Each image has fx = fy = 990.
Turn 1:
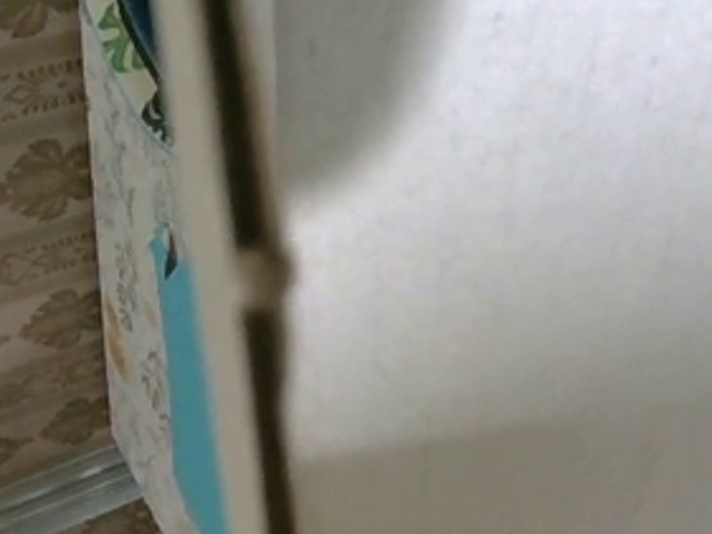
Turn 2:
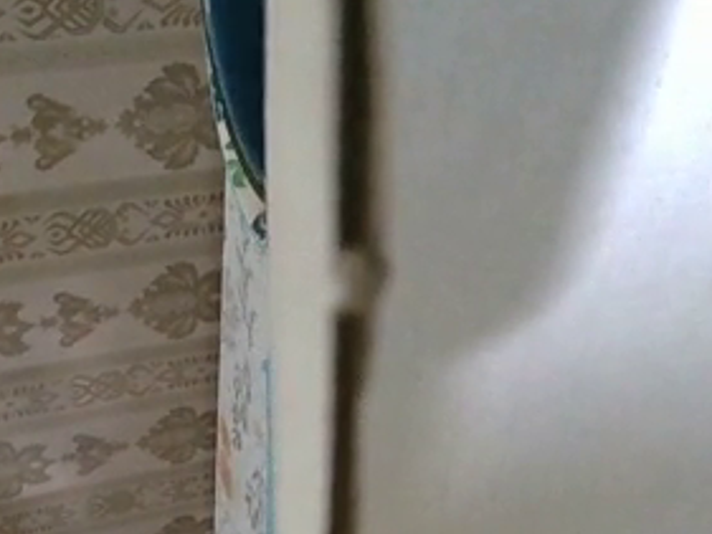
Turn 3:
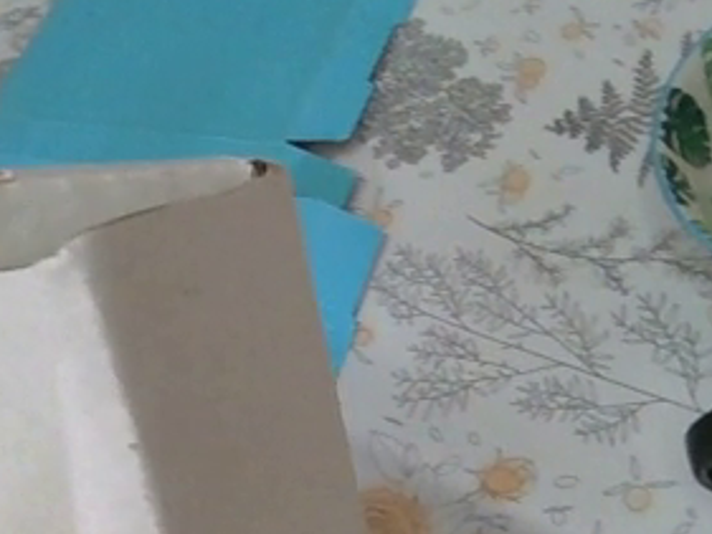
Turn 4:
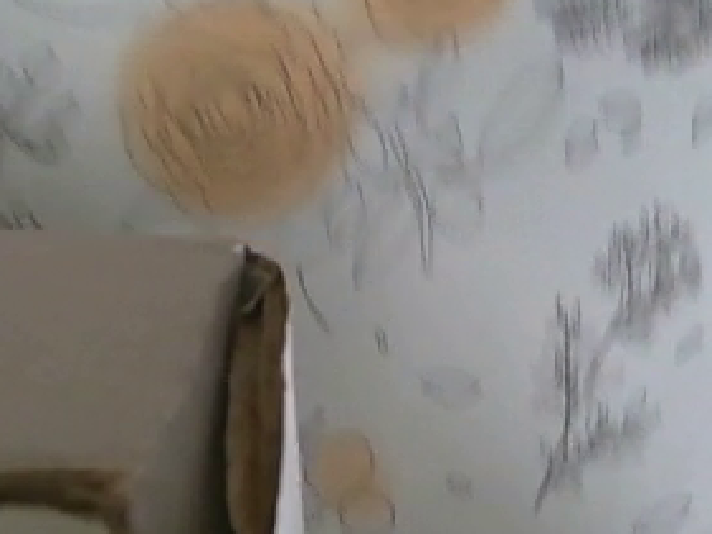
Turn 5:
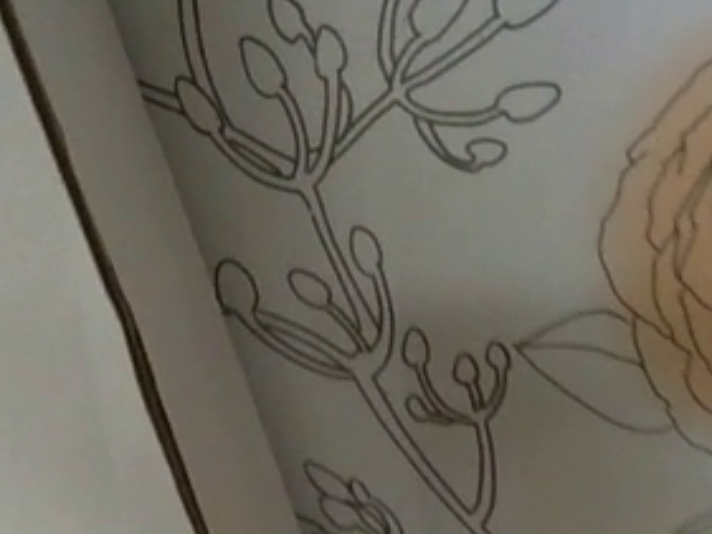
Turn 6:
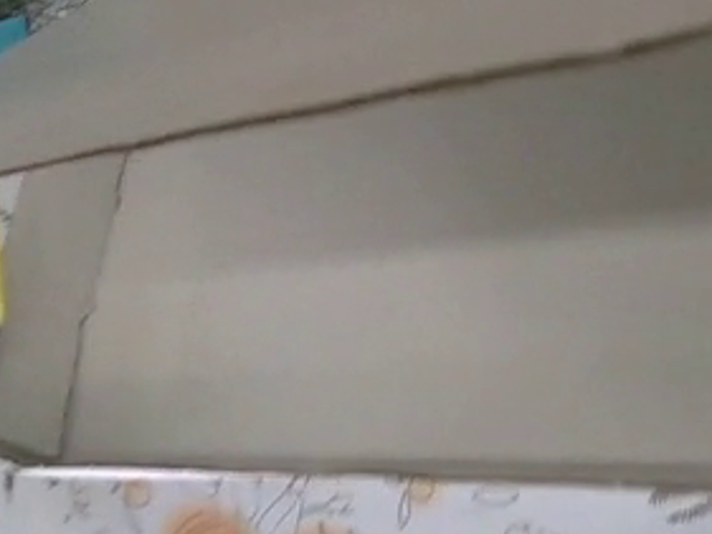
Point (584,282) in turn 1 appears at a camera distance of 111 mm.
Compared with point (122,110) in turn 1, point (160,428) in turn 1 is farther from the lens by 158 mm.
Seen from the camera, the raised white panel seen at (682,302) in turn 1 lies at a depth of 118 mm.
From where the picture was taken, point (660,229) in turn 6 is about 224 mm away.
